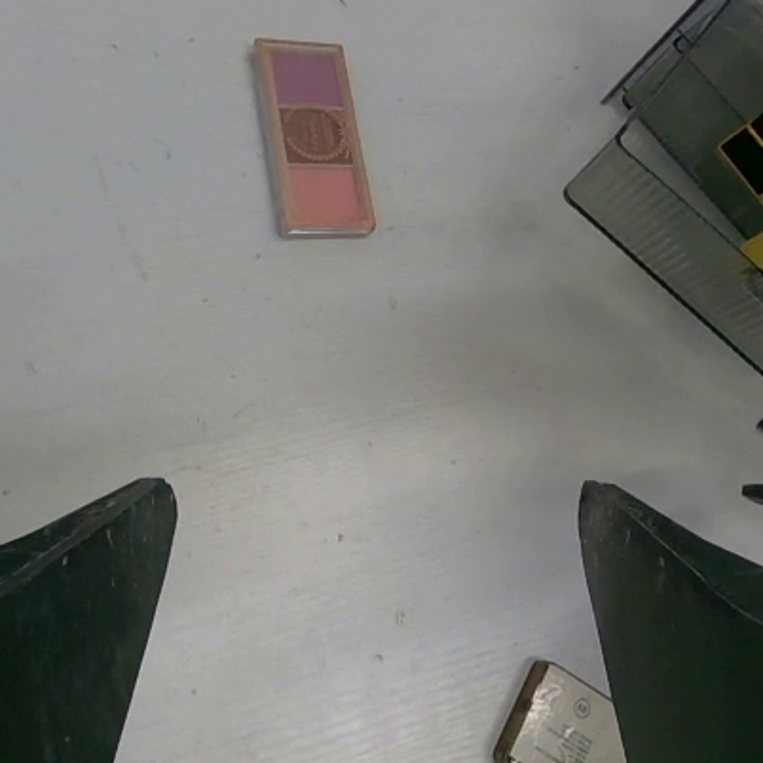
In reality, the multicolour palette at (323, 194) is 4.6 cm wide.
